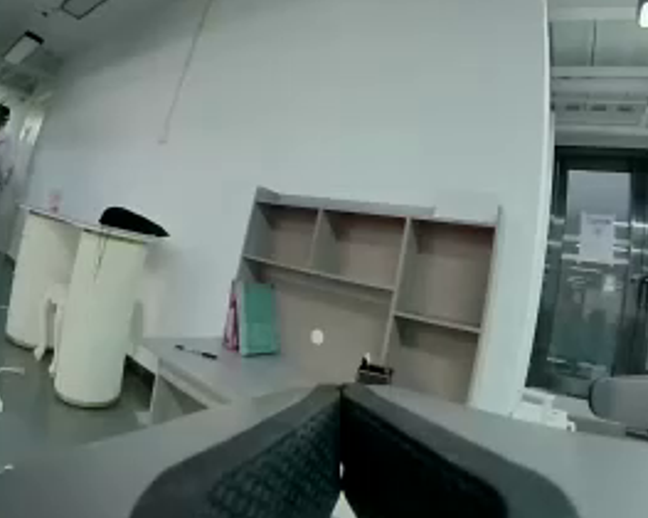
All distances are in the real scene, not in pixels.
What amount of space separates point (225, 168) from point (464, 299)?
1210 millimetres

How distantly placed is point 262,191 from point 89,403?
111.9cm

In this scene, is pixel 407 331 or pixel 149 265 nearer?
pixel 407 331

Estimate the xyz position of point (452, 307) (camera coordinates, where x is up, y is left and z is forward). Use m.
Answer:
(-0.147, -0.376, 1.067)

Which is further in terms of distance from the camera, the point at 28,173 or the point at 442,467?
the point at 28,173

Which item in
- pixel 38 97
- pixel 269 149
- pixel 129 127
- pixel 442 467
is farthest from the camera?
pixel 38 97

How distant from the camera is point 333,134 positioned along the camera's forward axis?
1.38 m

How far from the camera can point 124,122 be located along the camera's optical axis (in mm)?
2358

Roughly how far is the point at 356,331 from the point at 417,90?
34.31 inches

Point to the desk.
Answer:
(230, 368)

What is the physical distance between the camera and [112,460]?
2.72 inches

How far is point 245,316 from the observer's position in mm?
1267

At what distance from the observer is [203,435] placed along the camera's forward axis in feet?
0.27

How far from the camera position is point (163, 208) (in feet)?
6.25

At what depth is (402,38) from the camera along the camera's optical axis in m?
1.27

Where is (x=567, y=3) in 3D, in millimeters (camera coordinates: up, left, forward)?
(1407, -1389, 1556)

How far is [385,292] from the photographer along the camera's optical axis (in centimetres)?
118.7

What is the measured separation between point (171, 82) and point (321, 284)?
1.74 meters
